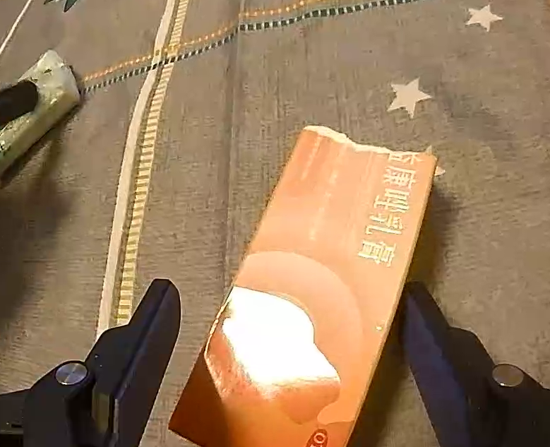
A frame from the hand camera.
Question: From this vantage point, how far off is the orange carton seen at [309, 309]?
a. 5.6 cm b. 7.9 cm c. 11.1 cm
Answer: c.

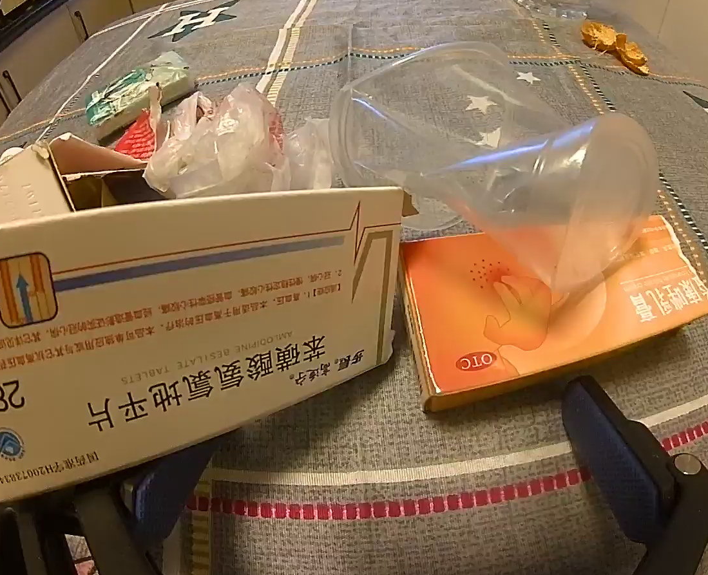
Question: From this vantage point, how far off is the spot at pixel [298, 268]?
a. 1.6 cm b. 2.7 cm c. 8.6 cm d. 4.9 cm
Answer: c.

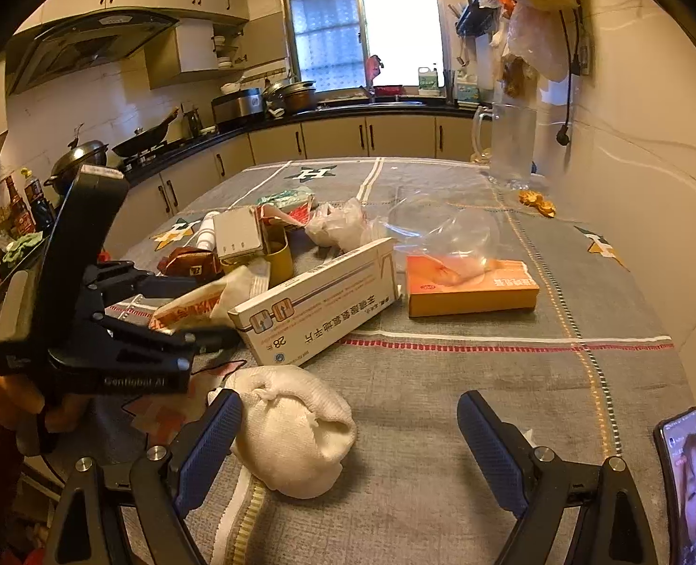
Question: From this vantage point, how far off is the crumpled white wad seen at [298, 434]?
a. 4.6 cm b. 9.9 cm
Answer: b.

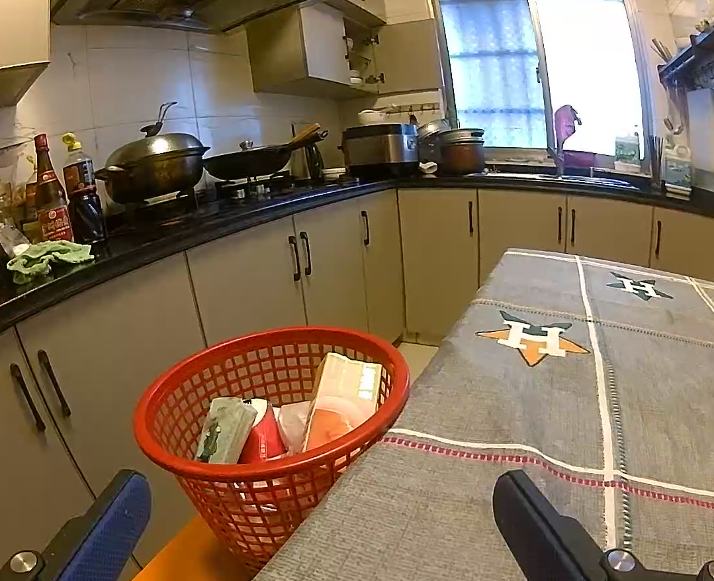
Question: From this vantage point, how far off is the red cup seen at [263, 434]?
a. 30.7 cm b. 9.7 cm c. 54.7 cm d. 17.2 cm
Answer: a.

